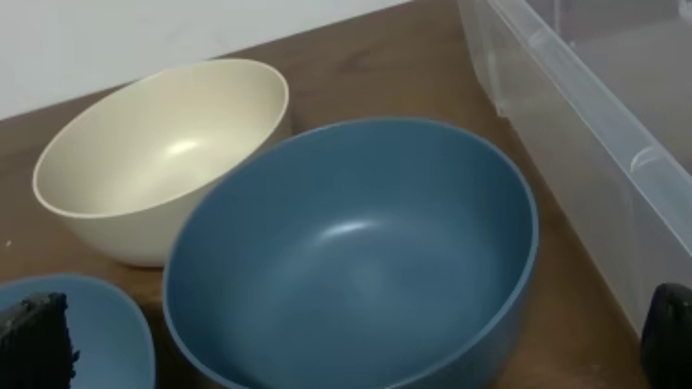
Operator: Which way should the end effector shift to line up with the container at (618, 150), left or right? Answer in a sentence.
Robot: To center on the container, the arm must translate right.
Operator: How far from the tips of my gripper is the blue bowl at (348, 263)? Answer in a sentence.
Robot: Measured from the fingertips, the blue bowl is 0.245 meters away.
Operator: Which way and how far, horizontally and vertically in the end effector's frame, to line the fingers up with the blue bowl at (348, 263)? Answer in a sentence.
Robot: In the tool frame, pointing the fingers straight at the blue bowl at (348, 263) calls for a shift of 0.002 meters to the right and 0.153 meters down.
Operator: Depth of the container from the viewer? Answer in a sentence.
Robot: The distance between the lens and the container is 0.171 meters.
